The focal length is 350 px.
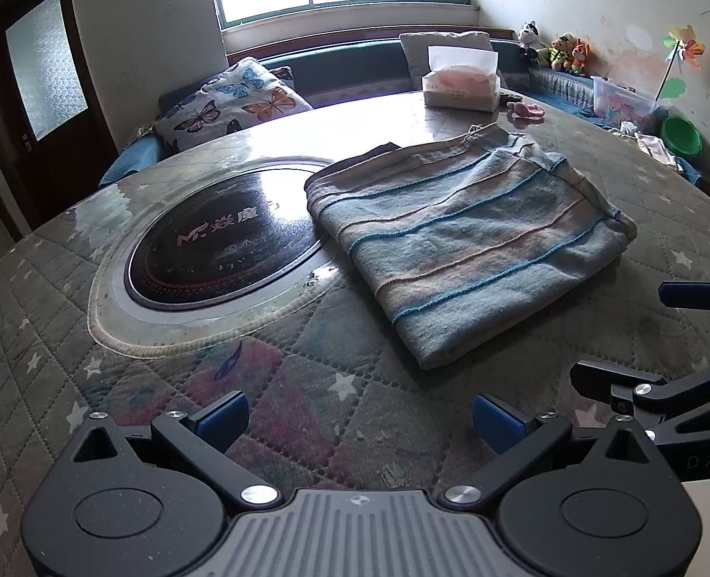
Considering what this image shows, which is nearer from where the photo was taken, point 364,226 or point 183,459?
point 183,459

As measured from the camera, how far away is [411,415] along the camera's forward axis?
0.526 feet

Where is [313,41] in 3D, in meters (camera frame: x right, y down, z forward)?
(-0.272, -1.581, 1.814)

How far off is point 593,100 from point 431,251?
6.766 feet

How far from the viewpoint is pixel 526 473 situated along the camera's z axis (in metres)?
0.066

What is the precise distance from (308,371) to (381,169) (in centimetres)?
19.9

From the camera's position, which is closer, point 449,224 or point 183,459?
point 183,459

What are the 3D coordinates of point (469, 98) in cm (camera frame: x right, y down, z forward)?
(18.1, -30.9, 48.5)

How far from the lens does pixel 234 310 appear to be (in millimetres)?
234

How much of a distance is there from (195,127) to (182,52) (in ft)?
2.076

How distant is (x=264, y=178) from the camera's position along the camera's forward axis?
390 millimetres

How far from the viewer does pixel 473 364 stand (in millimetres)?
176

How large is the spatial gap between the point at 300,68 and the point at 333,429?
189.1 centimetres

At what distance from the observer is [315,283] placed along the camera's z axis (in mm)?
238

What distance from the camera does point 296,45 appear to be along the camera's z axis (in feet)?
5.914

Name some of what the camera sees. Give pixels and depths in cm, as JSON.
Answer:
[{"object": "quilted table", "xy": [312, 394], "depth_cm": 17.6}, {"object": "black cooktop disc", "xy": [209, 248], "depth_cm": 30.0}]

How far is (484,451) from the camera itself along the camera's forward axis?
0.141 metres

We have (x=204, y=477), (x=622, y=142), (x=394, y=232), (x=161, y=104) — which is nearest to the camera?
(x=204, y=477)
